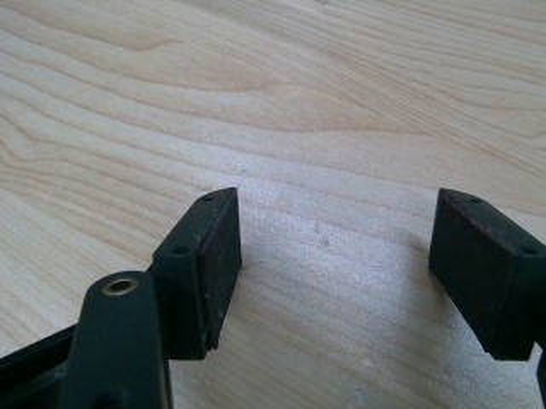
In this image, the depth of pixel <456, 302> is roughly 84 millimeters.
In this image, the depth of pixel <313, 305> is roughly 102 millimeters.
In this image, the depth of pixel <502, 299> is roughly 65 millimeters.
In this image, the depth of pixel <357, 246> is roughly 110 millimeters.
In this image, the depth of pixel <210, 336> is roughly 74 millimeters.
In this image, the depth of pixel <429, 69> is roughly 144 millimeters.
